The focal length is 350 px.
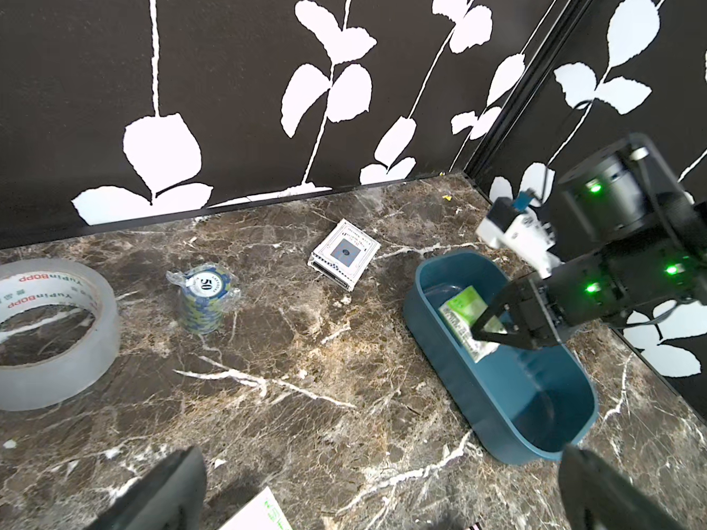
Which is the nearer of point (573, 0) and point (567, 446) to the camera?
point (567, 446)

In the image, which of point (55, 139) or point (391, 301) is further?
point (391, 301)

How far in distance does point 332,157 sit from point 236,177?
0.150 meters

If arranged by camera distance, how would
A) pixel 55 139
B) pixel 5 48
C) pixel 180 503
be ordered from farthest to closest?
pixel 55 139, pixel 5 48, pixel 180 503

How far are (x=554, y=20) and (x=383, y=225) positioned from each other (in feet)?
1.608

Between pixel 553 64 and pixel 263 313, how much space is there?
2.301ft

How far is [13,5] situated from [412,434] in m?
0.459

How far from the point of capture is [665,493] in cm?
42.5

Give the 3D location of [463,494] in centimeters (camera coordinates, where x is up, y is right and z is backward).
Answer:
(-21.5, 11.1, -34.5)

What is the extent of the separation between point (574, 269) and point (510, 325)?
0.108 meters

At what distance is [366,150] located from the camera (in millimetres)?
601

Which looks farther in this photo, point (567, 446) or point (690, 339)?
point (690, 339)

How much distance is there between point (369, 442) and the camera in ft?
1.141

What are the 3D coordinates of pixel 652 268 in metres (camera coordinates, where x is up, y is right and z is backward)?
(-0.003, 0.242, -0.263)

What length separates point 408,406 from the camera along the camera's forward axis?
38.6cm

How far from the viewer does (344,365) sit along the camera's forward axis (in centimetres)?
39.1

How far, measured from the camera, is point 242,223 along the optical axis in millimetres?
471

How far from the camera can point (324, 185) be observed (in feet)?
1.980

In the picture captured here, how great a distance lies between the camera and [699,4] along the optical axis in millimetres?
489

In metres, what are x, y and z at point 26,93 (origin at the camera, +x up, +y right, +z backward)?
(0.129, -0.260, -0.313)

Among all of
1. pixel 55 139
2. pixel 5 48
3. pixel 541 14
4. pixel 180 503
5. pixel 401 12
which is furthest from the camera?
pixel 541 14

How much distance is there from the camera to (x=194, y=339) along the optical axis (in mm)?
358

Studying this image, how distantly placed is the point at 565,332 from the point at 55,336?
448mm
